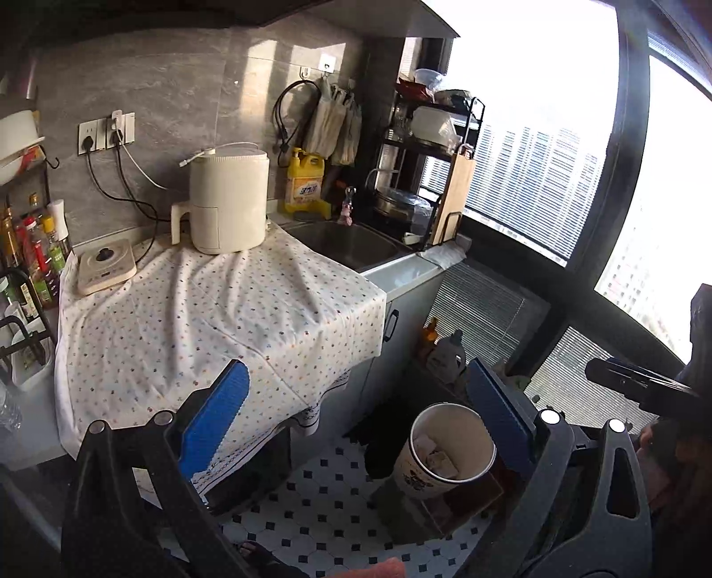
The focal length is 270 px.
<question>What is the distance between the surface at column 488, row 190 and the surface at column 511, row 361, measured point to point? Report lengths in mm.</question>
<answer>Somewhere around 710 millimeters.</answer>
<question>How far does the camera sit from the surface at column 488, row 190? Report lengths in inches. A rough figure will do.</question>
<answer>Somewhere near 36 inches.</answer>
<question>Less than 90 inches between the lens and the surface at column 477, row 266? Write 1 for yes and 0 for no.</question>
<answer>1</answer>
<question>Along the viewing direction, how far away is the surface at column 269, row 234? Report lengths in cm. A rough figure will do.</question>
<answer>78 centimeters, roughly.</answer>
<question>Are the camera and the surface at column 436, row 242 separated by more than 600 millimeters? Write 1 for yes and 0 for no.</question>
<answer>1</answer>
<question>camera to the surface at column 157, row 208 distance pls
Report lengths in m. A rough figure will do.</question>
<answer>Estimated at 0.65 meters.</answer>
